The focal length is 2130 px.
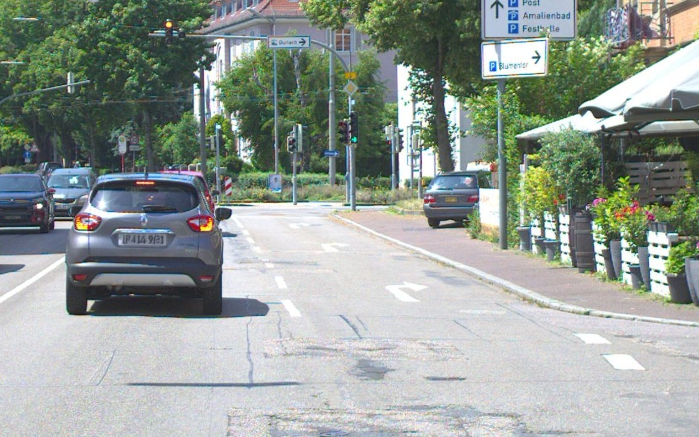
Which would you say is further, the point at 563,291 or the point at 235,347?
the point at 563,291

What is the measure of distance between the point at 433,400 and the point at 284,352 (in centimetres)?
399

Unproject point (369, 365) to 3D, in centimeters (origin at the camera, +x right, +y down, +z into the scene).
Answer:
(16, 120, 1756)

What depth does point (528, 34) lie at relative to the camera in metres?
41.3

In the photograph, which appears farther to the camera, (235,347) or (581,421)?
(235,347)

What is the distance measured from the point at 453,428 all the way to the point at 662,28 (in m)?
32.1

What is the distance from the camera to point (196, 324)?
71.1ft

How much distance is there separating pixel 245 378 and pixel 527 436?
12.0 ft

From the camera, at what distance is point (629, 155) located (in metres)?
32.8

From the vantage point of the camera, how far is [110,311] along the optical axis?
2338 centimetres

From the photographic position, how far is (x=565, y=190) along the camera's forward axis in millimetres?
36598

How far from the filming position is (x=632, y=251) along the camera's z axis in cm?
3079

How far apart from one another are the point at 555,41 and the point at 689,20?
5394mm

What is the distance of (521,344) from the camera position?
19972 millimetres

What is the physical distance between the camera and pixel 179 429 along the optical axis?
13034mm

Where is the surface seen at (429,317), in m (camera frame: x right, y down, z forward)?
(0.88, 1.08, 23.55)

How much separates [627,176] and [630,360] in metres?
14.6

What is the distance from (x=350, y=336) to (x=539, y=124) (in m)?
20.9

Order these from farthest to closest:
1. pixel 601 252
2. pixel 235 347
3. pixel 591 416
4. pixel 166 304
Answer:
pixel 601 252, pixel 166 304, pixel 235 347, pixel 591 416

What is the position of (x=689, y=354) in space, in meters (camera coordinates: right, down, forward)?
(3.04, 1.20, 19.13)

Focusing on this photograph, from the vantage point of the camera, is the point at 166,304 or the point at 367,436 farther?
the point at 166,304

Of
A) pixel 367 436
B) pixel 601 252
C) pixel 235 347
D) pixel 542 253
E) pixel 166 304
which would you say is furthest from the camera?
pixel 542 253

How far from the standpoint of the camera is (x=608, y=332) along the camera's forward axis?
2184 centimetres
